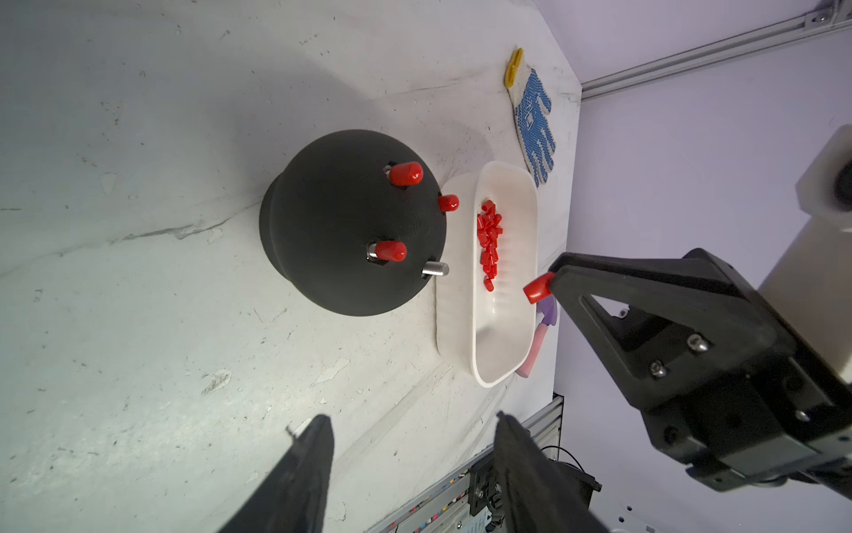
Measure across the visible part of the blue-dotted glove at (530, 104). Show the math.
Physical size: about 21.7 cm
Edge pixels: (517, 50), (548, 174)
Size in the image = sqrt((548 - 517)^2 + (174 - 50)^2) = 128 px
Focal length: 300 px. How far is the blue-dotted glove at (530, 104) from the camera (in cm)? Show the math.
Distance from the camera = focal length * physical size / size in the image = 300 * 21.7 / 128 = 50.9 cm
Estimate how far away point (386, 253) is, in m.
0.154
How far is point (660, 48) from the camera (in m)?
0.618
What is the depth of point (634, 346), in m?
0.165
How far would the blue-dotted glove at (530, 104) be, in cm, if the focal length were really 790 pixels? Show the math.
Distance from the camera = focal length * physical size / size in the image = 790 * 21.7 / 128 = 133.9 cm
